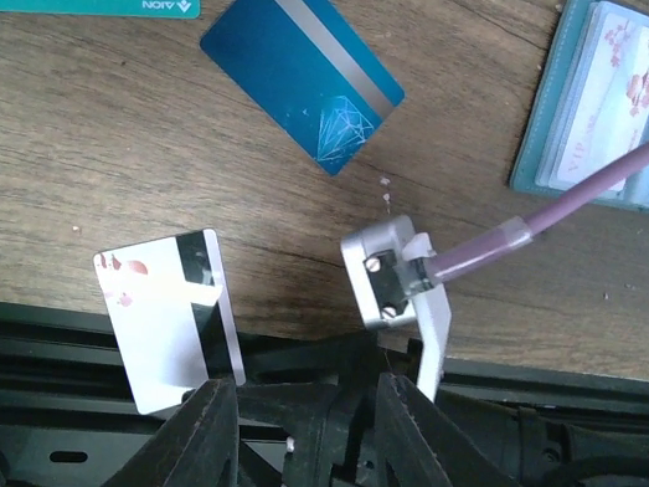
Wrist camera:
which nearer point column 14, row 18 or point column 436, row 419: point column 436, row 419
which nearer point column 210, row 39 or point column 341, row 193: point column 210, row 39
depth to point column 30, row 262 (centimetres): 19.9
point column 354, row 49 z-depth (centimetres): 21.8
